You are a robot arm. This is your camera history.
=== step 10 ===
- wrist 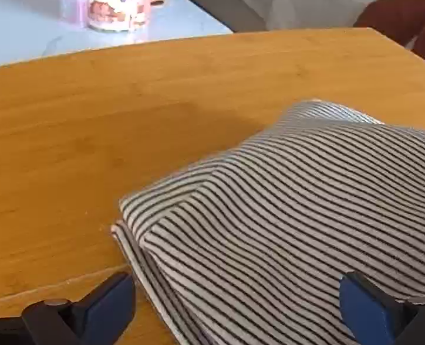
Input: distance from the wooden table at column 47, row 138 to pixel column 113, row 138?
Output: about 4.9 cm
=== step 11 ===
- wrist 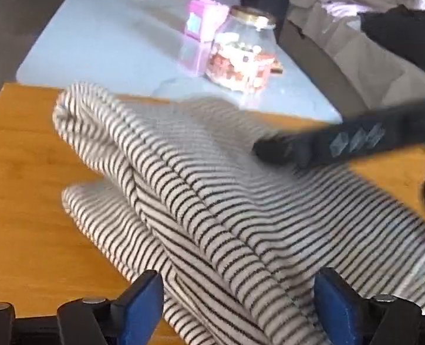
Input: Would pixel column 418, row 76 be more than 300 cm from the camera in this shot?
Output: no
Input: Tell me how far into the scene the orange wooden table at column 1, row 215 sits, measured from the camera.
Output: about 24.5 cm
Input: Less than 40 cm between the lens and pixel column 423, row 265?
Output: yes
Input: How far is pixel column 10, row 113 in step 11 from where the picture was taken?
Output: about 34.3 cm
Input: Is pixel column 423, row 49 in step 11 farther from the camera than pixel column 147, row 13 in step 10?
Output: yes
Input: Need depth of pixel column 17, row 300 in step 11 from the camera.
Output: about 19.9 cm
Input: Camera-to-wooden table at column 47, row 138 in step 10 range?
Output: about 30.1 cm
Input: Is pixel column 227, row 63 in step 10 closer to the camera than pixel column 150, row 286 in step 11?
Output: no
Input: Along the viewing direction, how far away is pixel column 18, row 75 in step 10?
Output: about 37.3 cm
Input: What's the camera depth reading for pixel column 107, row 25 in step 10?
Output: about 75.8 cm
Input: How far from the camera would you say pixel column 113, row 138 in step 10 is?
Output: about 30.8 cm
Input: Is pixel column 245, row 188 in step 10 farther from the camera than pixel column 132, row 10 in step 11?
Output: no
